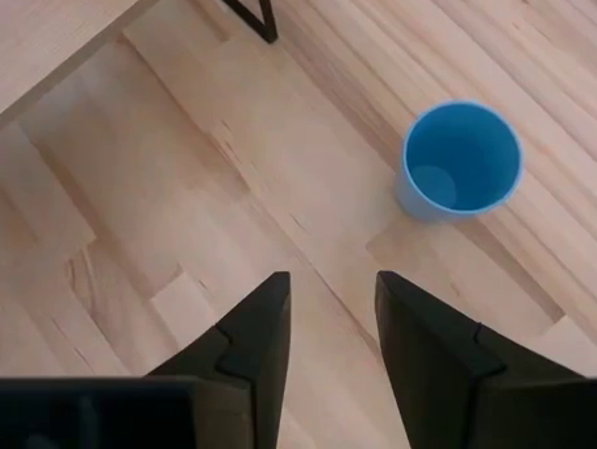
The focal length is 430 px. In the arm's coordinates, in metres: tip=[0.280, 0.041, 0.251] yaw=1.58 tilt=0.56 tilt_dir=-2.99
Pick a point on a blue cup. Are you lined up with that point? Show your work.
Blue cup: at (458, 179)
Going straight down, the gripper lands at: (338, 294)
Offset right in the picture ≈ 0.107 m
Offset up in the picture ≈ 0.099 m
Picture right, in the arm's axes = (cos(yaw), sin(yaw)) = (cos(1.58), sin(1.58)) = (-0.009, 1.000)
Picture up, in the arm's axes = (-sin(yaw), cos(yaw)) = (-1.000, -0.009)
Move = offset right · picture right + offset up · picture up = 0.107 · (-0.009, 1.000) + 0.099 · (-1.000, -0.009) = (-0.100, 0.106) m
New position = tip + move = (0.280, 0.041) + (-0.100, 0.106) = (0.180, 0.147) m
Length of the move = √((-0.100)² + 0.106²) = 0.146 m
Lined up (within 0.02 m)? 0.146 ≥ 0.02, so no
